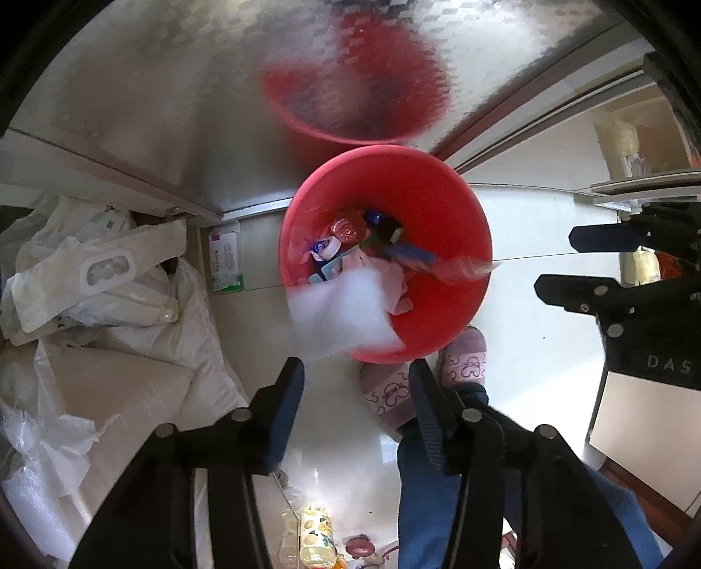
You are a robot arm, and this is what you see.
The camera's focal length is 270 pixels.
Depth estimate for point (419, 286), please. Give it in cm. 38.0 cm
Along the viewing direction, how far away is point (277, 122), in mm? 154 mm
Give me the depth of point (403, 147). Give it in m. 0.215 m
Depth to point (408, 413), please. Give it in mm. 461 mm
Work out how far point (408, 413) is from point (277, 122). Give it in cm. 48.7 cm
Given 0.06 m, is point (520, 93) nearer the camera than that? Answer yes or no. no
